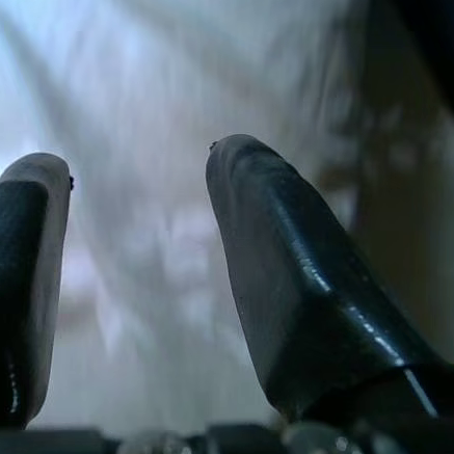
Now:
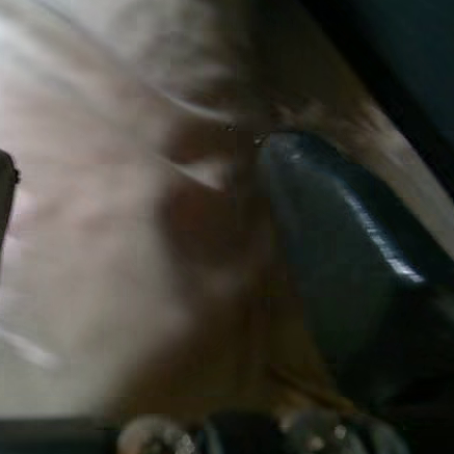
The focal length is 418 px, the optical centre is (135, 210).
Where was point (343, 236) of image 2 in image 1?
on the gripper
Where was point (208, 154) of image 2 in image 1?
[336, 185]
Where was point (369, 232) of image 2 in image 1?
on the gripper
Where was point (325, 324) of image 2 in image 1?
on the gripper
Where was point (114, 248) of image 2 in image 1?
hidden
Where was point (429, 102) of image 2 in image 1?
out of view
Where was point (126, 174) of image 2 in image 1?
hidden
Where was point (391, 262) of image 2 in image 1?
on the gripper
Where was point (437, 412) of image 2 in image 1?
on the gripper
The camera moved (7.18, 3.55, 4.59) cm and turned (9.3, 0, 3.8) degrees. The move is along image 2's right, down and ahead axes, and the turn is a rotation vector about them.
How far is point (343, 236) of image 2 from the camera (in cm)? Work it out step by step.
Same point in image 1: it moves with the camera, so can't triangulate
Depth by eye ≈ 6.6 cm
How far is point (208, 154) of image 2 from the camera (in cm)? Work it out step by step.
Same point in image 1: (336, 185)
Lens distortion: small
With the camera's turn undone = (336, 185) rotated by (-9.3, 0, -3.8) degrees = (336, 240)
Shift in x = 336 - 208 = 128 px
Pixels from centre = 336 - 135 = 201 px
Depth = (focal length × move right - pixels from centre × move ahead) / shift = (418 × 7.18 - 201 × 4.59) / 128 = (3001.24 - 922.59) / 128 = 2078.65 / 128 = 16.2 cm
